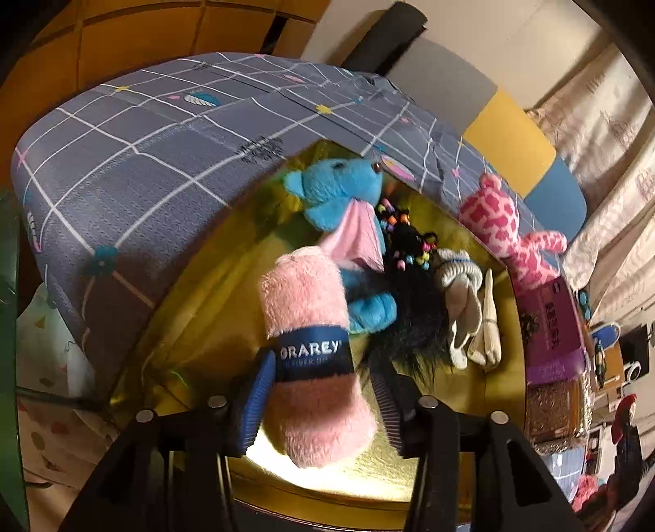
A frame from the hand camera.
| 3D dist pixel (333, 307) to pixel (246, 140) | 233 mm |
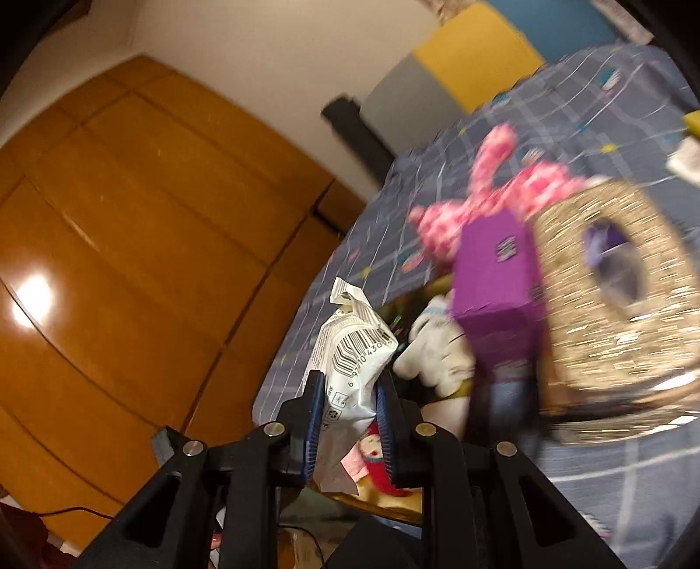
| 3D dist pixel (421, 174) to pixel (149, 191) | 1074 mm |
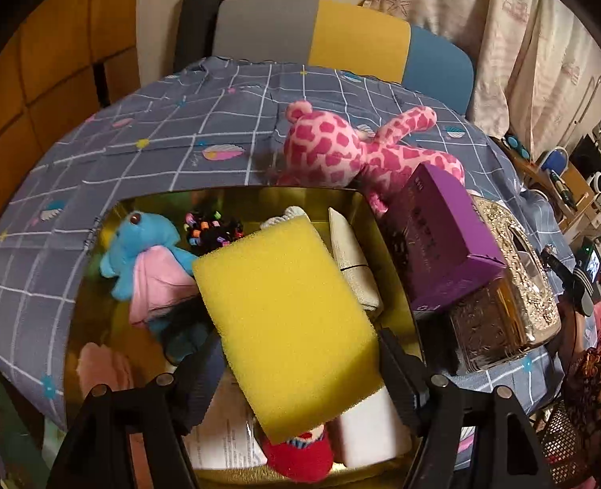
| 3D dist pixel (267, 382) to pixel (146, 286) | 136 mm |
